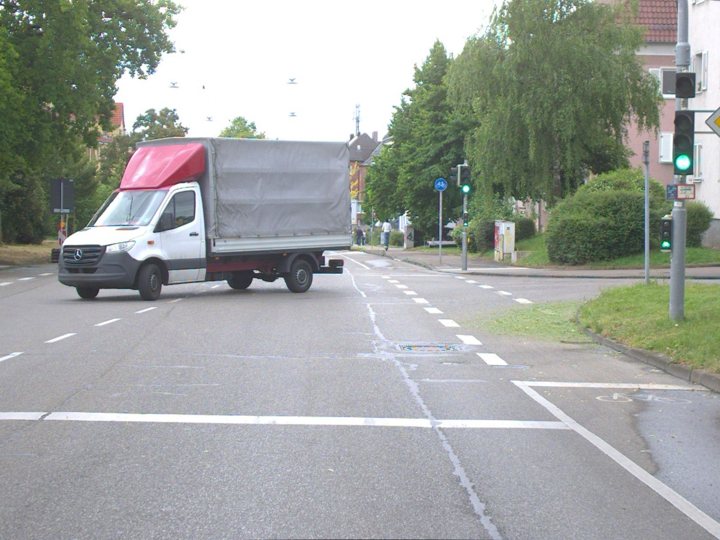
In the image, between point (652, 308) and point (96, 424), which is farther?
point (652, 308)

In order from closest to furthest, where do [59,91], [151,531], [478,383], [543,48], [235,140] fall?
[151,531] → [478,383] → [235,140] → [59,91] → [543,48]

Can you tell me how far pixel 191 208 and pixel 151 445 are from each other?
20059 mm

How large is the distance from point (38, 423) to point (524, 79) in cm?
4367

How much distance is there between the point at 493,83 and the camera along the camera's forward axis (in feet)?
184

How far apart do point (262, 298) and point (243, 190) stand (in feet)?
8.59

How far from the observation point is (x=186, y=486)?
9309mm

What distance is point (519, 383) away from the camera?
52.6 feet

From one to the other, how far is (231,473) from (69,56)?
3924 centimetres

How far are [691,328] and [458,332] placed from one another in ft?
11.9

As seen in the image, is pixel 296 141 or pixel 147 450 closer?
pixel 147 450

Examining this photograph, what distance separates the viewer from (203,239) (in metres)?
30.2

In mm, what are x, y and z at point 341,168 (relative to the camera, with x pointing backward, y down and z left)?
(-33181, -2155, 401)

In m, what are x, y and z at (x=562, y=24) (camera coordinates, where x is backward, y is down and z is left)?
(-53.50, -8.47, -7.04)

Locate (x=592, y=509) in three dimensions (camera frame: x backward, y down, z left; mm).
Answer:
(-8939, 1377, -1349)

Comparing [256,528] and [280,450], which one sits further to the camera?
[280,450]

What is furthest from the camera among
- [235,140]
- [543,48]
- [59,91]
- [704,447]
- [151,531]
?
[543,48]

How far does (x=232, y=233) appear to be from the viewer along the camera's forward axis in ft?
101

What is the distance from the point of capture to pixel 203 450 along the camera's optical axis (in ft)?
35.5

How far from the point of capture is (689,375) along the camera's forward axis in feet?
56.7

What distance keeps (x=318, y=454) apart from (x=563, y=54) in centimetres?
4467

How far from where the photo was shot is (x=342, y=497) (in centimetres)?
898

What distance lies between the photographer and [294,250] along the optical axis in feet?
105
